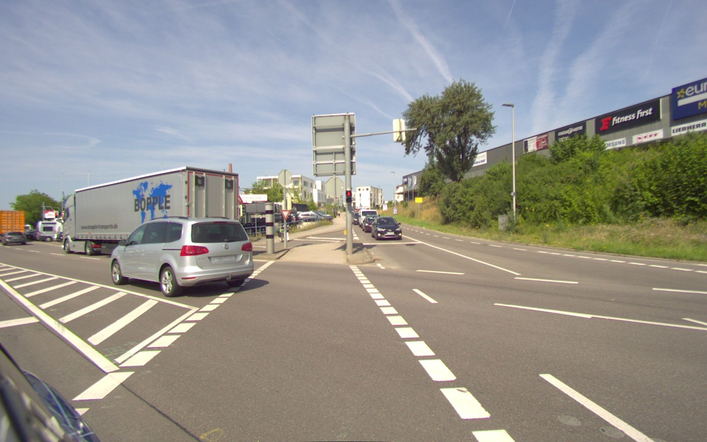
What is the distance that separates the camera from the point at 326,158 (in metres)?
16.8

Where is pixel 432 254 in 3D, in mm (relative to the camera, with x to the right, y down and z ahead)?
(3804, 1514, 16475)

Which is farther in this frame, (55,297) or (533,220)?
(533,220)

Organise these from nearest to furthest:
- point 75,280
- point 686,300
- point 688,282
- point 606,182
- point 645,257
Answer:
point 686,300 < point 688,282 < point 75,280 < point 645,257 < point 606,182

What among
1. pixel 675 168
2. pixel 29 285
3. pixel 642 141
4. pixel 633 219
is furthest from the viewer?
pixel 642 141

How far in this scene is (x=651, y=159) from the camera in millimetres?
21181

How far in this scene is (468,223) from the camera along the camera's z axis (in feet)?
102

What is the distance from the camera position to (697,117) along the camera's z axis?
112 ft

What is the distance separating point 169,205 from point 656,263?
18.7 metres

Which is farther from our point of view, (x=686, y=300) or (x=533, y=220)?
(x=533, y=220)

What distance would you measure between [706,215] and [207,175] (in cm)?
2369

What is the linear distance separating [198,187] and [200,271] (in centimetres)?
853

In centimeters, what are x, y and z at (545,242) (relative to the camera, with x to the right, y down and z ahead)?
(1077, 120, 2005)

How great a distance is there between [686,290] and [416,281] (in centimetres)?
580

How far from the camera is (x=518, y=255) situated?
613 inches

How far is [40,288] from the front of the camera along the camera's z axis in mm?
9374

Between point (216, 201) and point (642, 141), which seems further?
point (642, 141)

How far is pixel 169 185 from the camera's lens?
1596 cm

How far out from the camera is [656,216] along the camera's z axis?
19748mm

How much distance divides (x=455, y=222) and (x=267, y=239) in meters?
27.1

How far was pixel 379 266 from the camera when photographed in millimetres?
13576

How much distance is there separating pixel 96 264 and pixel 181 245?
41.2 ft

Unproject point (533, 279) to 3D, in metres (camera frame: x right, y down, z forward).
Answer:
(5.02, 1.56, 9.94)
